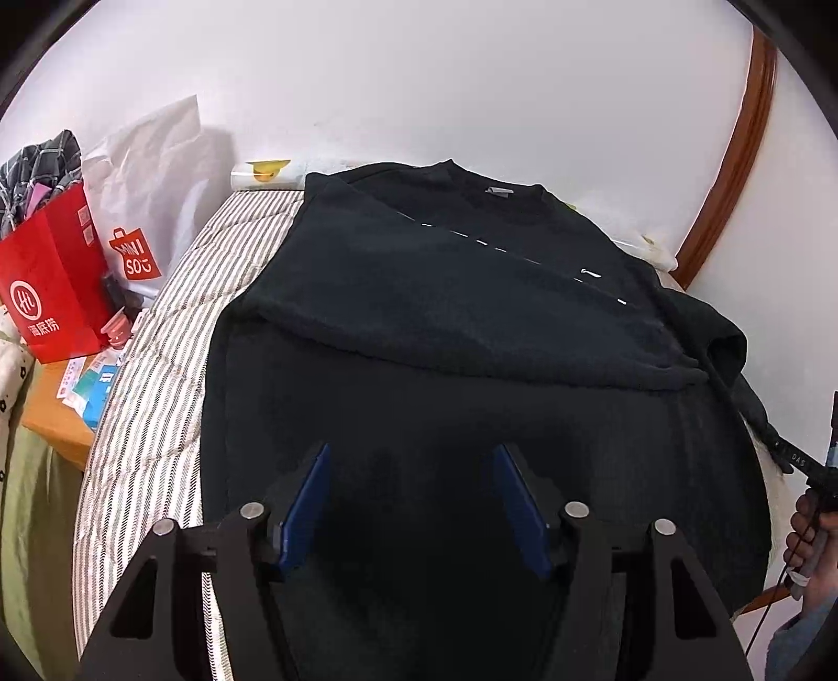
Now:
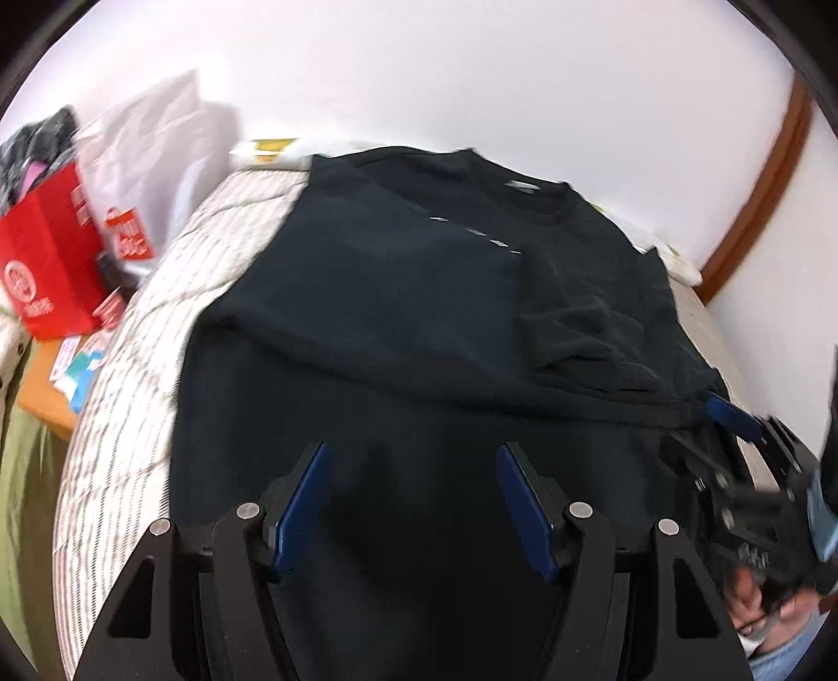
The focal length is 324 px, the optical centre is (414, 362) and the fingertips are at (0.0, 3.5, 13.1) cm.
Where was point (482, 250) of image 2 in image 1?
[470, 248]
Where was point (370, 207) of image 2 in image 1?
[365, 216]
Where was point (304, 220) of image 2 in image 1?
[309, 230]
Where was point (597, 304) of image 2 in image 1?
[583, 288]
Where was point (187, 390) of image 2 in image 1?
[216, 377]
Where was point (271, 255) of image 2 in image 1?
[283, 260]
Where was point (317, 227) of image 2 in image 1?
[321, 235]
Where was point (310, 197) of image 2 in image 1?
[314, 209]
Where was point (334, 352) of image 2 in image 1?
[352, 336]
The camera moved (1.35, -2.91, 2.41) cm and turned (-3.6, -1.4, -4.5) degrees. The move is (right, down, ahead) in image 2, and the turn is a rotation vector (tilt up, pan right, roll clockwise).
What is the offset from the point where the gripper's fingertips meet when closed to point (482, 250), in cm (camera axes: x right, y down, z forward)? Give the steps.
In image 1: (470, 248)
Lens distortion: small
With the camera's turn undone = (470, 248) rotated by (3.6, 1.4, 4.5) degrees = (490, 229)
Parallax in y = 229 - 250 = -21 px
Pixels from centre = 229 - 362 = -133 px
Depth = (focal length * move down - pixels from centre * move ahead) / parallax = (324 * (-2.91) - (-133) * 2.41) / (-21) = (-942.84 - (-320.53)) / (-21) = -622.31 / (-21) = 29.6 cm
Right of the camera: about 6.6 cm
Down from the camera: about -10.9 cm
Offset = (right, down, depth) - fingertips = (6.6, -10.9, 29.6) - (0.0, 3.5, 13.1) = (6.6, -14.4, 16.5) cm
Would the fingertips close on that exact spot? no
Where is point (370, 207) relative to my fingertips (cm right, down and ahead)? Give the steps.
In image 1: (365, 216)
Lens distortion: small
With the camera's turn undone = (365, 216) rotated by (3.6, 1.4, 4.5) degrees = (384, 188)
Parallax in y = 188 - 207 = -19 px
Pixels from centre = 188 - 362 = -174 px
Depth = (focal length * move down - pixels from centre * move ahead) / parallax = (324 * (-2.91) - (-174) * 2.41) / (-19) = (-942.84 - (-419.34)) / (-19) = -523.5 / (-19) = 27.6 cm
Right of the camera: about -4.1 cm
Down from the camera: about -14.5 cm
Offset = (right, down, depth) - fingertips = (-4.1, -14.5, 27.6) - (0.0, 3.5, 13.1) = (-4.1, -18.0, 14.5) cm
Would the fingertips close on that exact spot? no
